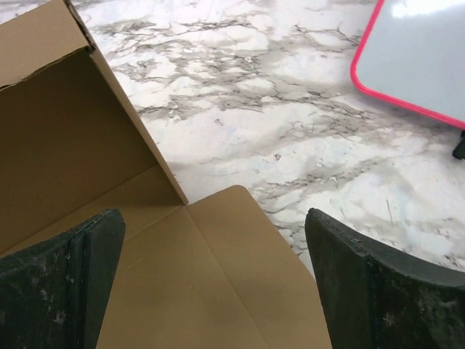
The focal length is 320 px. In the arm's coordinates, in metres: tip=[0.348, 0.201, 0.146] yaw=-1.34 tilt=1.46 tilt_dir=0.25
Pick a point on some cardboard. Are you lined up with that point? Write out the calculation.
Cardboard: pixel (37, 154)
Going straight down, the gripper lands at: (248, 286)
Error right in the picture ≈ -0.135 m
Error up in the picture ≈ 0.072 m
Picture right, in the arm's axes = (cos(yaw), sin(yaw)) = (cos(-1.34), sin(-1.34)) = (0.229, -0.973)
Picture up, in the arm's axes = (-sin(yaw), cos(yaw)) = (0.973, 0.229)
Move = error right * picture right + error up * picture up = -0.135 * (0.229, -0.973) + 0.072 * (0.973, 0.229) = (0.039, 0.148) m
Target = tip + move = (0.348, 0.201) + (0.039, 0.148) = (0.387, 0.349) m
Distance to move = sqrt(0.039^2 + 0.148^2) = 0.153 m
Lined up (within 0.02 m)? 0.153 >= 0.02, so no
